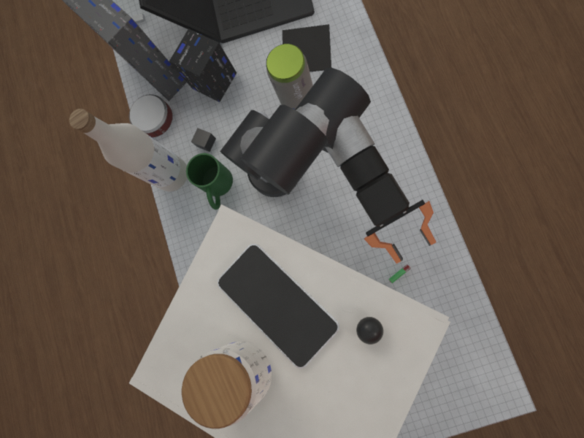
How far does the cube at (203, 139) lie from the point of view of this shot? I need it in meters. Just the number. 0.879
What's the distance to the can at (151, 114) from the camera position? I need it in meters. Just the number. 0.903
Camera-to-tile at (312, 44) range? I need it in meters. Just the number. 0.904
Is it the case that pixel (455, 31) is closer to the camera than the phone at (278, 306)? no
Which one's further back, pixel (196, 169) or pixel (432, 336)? pixel (196, 169)
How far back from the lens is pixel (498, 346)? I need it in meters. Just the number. 0.760
